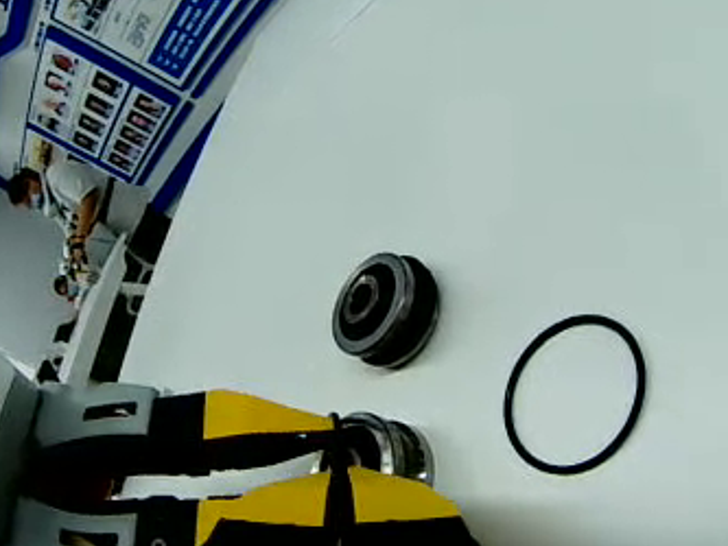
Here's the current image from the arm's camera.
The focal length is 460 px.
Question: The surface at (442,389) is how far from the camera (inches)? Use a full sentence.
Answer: The distance from the camera to the surface at (442,389) is 6.0in.

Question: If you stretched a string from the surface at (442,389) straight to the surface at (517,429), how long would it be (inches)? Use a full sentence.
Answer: Measured point to point, the surface at (442,389) and the surface at (517,429) are 1.4in apart.

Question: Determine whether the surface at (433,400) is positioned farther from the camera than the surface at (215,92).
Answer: no

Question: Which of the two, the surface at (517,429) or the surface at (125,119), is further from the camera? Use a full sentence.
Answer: When the surface at (517,429) and the surface at (125,119) are compared by camera distance, the farther is the surface at (125,119).

